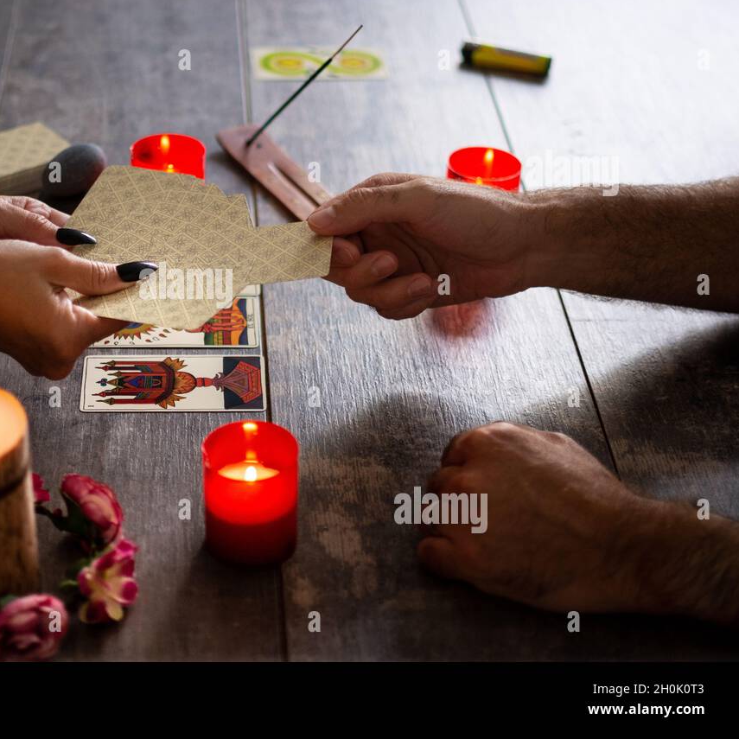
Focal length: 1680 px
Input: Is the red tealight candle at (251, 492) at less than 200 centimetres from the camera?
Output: yep
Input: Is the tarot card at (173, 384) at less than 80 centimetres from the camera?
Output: nope
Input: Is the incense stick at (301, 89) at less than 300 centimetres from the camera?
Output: yep
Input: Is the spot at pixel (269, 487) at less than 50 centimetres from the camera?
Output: nope
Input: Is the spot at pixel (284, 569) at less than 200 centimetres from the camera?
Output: yep
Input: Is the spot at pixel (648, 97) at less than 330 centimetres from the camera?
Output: yep
